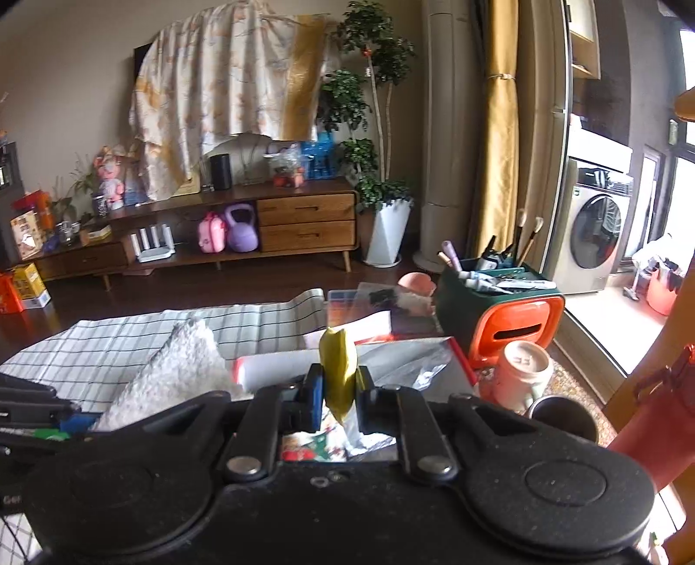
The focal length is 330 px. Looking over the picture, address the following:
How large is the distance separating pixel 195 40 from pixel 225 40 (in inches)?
7.03

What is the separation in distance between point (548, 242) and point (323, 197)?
1.143 metres

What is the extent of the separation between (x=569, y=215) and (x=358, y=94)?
1.231m

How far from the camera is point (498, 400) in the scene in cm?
39.6

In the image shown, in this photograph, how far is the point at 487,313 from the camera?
0.402m

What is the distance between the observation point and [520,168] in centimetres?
127.4

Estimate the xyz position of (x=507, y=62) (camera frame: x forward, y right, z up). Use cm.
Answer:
(101.3, 73.7, 103.2)

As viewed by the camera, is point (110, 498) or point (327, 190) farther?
point (327, 190)

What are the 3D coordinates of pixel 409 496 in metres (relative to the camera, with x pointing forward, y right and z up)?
(0.051, 0.013, -0.037)

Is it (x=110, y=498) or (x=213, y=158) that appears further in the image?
(x=213, y=158)

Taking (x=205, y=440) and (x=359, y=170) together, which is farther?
(x=359, y=170)

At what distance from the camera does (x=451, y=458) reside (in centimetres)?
6.0

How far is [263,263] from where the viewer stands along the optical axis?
1864 millimetres

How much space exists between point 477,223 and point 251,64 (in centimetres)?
141.3

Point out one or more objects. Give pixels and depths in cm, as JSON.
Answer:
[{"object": "red box", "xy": [456, 352], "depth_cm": 37.0}, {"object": "yellow cloth", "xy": [338, 370], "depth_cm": 13.1}]

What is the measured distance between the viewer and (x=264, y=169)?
1751 millimetres

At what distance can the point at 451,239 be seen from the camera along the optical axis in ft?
5.383

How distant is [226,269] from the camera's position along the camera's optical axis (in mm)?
1808
